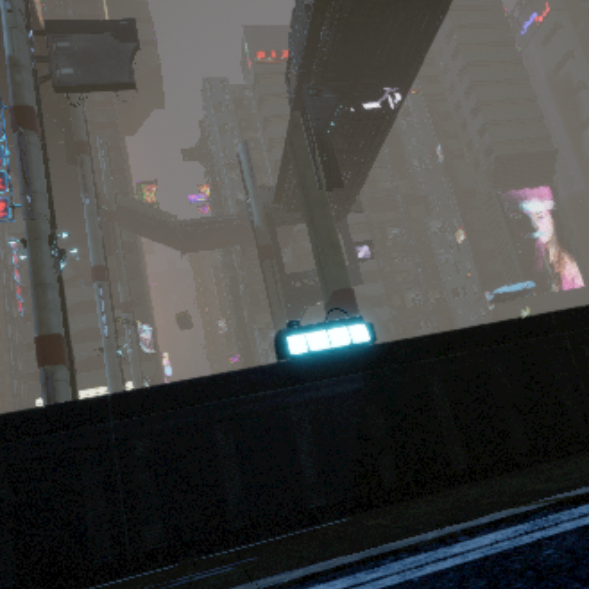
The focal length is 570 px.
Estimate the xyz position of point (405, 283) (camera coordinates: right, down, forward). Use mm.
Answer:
(13158, -1129, 66121)

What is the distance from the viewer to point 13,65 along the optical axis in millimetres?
23294

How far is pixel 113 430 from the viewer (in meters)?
6.52

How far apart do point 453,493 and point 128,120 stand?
81.5 meters

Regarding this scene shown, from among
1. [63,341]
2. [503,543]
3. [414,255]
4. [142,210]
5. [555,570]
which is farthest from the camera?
[414,255]

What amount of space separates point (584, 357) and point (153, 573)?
19.9 feet

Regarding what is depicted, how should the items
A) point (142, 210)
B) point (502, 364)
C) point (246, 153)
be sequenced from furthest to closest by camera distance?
point (142, 210), point (246, 153), point (502, 364)

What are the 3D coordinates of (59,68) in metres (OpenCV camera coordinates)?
(-9.53, -9.22, 25.14)

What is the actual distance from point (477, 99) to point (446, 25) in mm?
12499

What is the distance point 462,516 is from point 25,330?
6174 centimetres

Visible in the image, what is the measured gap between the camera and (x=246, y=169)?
41194mm

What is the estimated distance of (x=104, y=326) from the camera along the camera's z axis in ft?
117

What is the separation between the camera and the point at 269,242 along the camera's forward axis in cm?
3950

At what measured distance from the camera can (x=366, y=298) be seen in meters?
63.6

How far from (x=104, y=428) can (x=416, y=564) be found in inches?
180

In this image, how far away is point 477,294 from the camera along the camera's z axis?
68.8 meters

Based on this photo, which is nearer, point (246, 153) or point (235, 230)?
point (246, 153)

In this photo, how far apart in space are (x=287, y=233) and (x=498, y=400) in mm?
54868

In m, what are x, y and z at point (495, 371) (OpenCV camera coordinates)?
(2.68, 1.03, 7.37)

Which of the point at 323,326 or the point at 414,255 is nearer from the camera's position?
the point at 323,326

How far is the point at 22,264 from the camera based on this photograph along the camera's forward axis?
62948mm

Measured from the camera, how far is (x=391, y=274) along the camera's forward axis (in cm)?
6912
